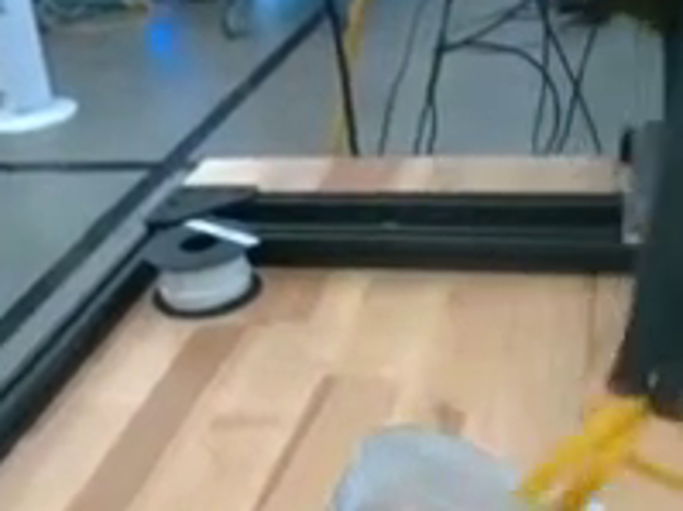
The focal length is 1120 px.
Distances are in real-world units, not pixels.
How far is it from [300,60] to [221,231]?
3.213 m

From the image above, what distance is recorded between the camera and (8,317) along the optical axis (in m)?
2.376

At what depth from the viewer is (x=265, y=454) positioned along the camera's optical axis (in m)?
0.524

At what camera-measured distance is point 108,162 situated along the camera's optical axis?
318.7 cm

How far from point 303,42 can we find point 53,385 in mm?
3519

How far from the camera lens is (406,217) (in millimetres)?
722

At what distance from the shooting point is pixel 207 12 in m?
4.631

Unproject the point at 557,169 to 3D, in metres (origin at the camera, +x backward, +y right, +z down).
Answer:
(-0.777, 0.141, -0.054)

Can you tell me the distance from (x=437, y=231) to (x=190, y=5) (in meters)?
4.244

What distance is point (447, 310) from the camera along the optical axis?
25.04 inches

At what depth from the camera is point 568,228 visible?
68.5 centimetres

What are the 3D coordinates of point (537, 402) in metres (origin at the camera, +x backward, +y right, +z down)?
(-0.546, 0.093, 0.072)

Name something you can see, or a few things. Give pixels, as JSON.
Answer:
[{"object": "yellow rubber band", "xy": [626, 450]}]

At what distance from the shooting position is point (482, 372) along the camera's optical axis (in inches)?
22.67
